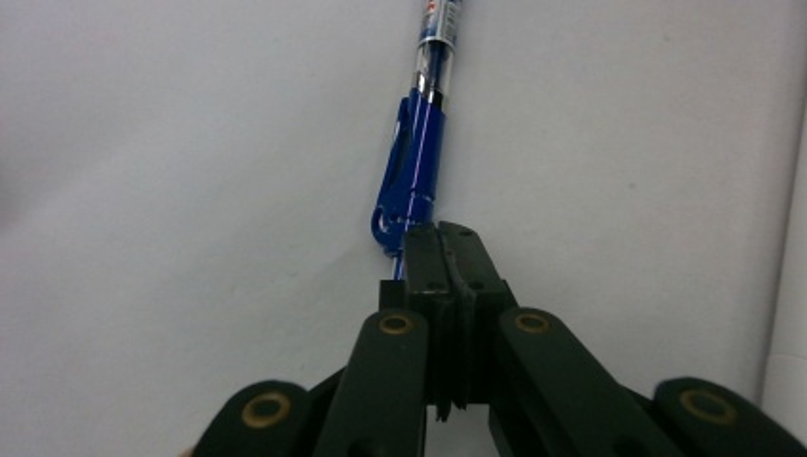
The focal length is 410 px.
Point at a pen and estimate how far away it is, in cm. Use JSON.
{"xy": [415, 166], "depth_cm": 10.3}
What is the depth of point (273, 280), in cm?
11.9
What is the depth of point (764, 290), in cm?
10.6
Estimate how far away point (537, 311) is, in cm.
7.3
